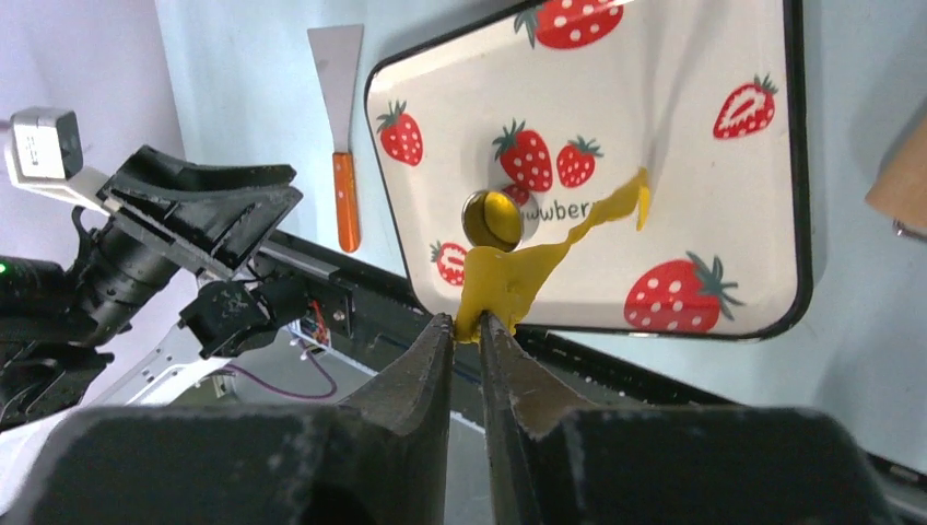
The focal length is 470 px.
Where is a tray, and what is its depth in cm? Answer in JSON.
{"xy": [700, 164], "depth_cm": 32.5}
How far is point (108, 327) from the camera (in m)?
0.36
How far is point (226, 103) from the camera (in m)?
0.62
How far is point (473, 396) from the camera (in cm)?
53.2
